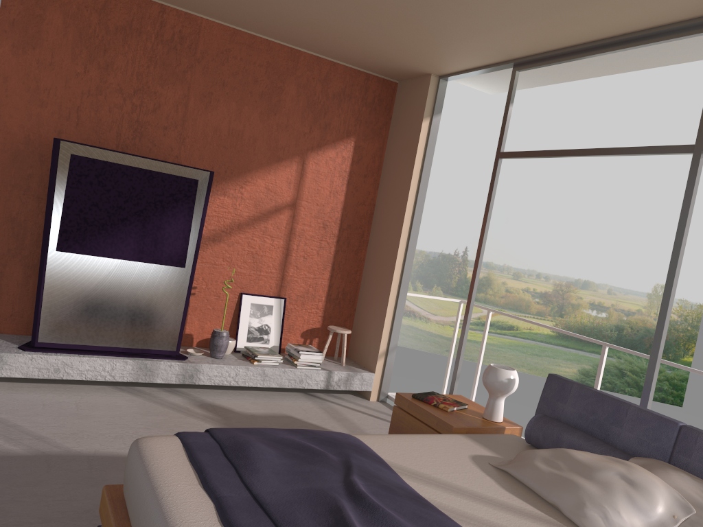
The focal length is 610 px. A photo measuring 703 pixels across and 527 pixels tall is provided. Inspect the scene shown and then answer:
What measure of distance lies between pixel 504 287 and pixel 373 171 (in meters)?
16.8

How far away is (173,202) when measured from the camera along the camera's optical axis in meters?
4.91

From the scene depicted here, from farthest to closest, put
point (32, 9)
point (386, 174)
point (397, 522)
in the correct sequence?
1. point (386, 174)
2. point (32, 9)
3. point (397, 522)

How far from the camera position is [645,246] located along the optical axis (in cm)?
2115

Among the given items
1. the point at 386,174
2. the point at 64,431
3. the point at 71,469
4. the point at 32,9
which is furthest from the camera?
the point at 386,174

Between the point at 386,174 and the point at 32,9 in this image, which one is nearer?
the point at 32,9

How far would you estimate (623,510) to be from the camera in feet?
8.00

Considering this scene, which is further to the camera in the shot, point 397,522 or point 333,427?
point 333,427

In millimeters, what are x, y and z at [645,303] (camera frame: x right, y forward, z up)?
(10233, 21178, -1397)

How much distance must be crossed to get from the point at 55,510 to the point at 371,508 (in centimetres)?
170

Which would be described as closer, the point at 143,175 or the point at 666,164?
the point at 143,175

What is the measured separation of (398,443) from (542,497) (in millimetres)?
728

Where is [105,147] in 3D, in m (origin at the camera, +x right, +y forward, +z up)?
(-2.02, 5.00, 0.95)

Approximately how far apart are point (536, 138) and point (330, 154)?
691 inches

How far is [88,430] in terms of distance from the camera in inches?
155

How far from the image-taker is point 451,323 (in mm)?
22451

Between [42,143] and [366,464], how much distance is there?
376 centimetres

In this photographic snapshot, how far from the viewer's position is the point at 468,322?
197 inches

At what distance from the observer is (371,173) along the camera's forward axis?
620 centimetres

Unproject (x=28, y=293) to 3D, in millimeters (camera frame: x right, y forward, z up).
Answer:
(-2586, 4874, -239)

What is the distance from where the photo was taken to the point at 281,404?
523 centimetres

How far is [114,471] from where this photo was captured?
3436 millimetres

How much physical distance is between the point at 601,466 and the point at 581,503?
0.77 ft
